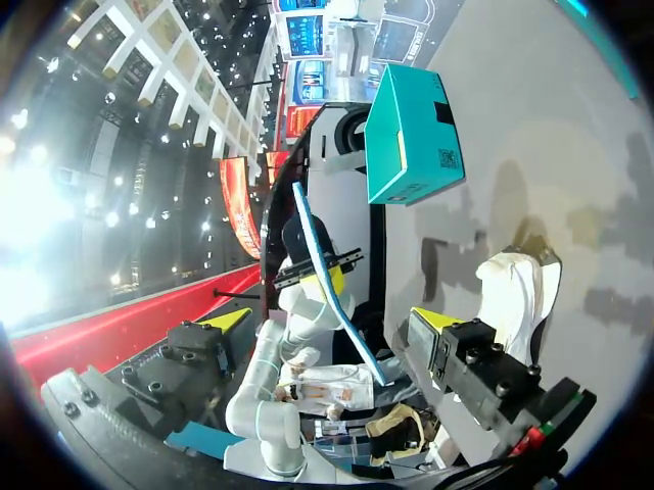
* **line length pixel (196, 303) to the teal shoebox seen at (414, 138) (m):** 6.82
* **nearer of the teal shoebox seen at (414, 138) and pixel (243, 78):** teal shoebox seen at (414, 138)
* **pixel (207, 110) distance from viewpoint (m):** 5.43
